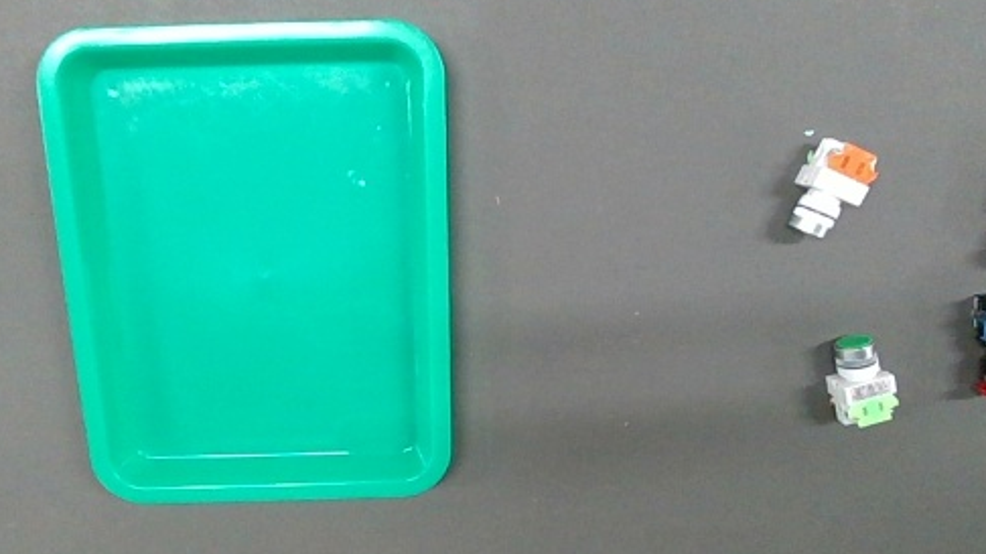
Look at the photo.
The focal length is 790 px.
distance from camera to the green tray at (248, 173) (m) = 0.547
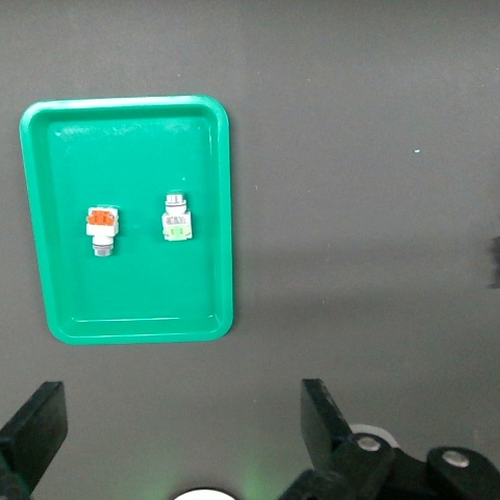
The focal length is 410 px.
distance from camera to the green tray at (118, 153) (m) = 0.540
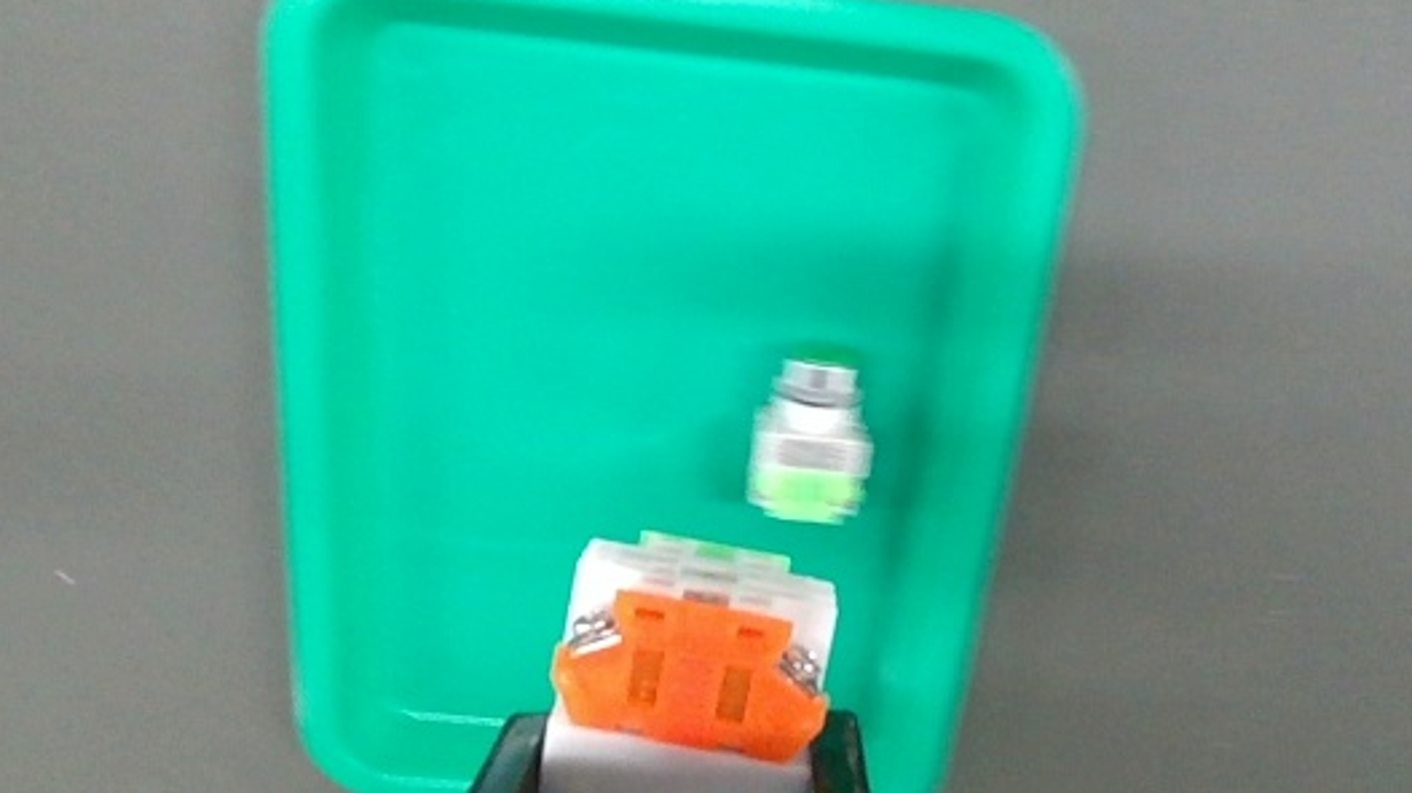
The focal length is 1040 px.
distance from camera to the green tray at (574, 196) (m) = 0.373
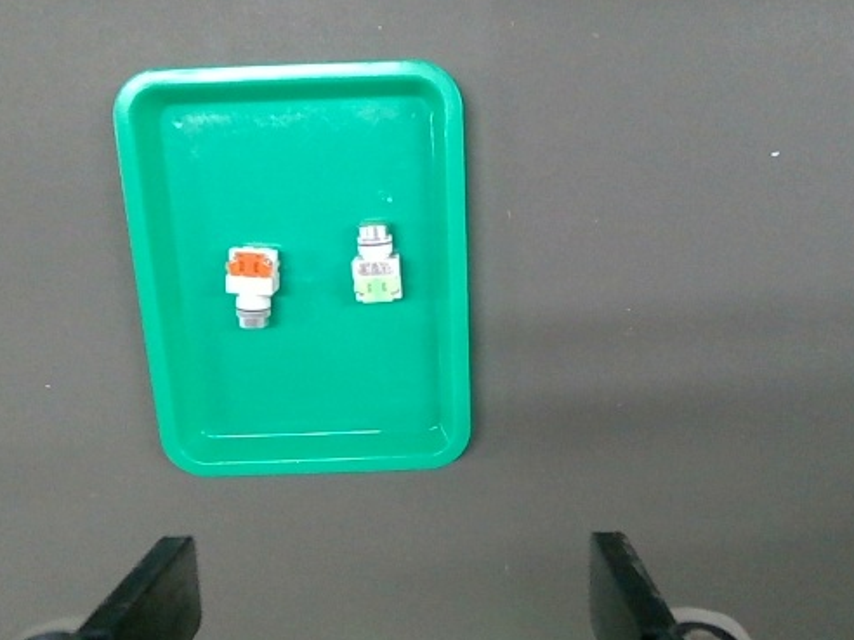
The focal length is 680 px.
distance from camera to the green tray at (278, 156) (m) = 0.540
